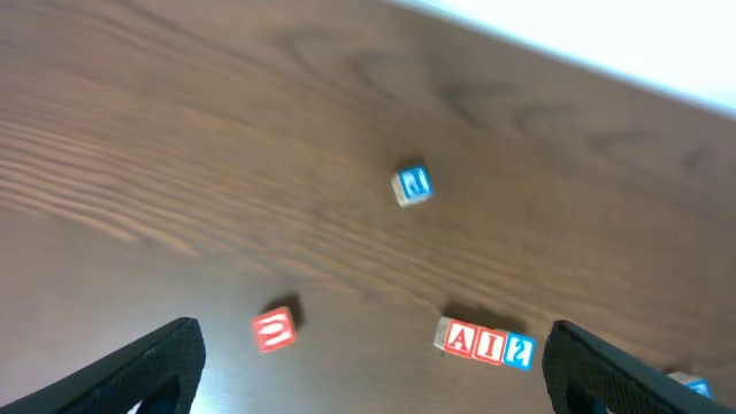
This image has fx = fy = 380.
<question>tcp to the block at pixel (274, 331) along the approach axis, how far
A. 0.115 meters B. 0.178 meters C. 0.048 meters D. 0.074 meters</question>
<answer>B</answer>
<question>Does reaching the block at pixel (274, 331) mean moving the hand left or right?
A. right B. left</question>
<answer>B</answer>
<question>how far ahead of the gripper tips is the blue-faced cube at pixel (412, 184) along its axis
A. 0.277 meters B. 0.556 meters C. 0.138 meters</question>
<answer>A</answer>
<question>State whether the blue-faced cube at pixel (412, 184) appears left or right of the gripper.
A. right B. left</question>
<answer>A</answer>
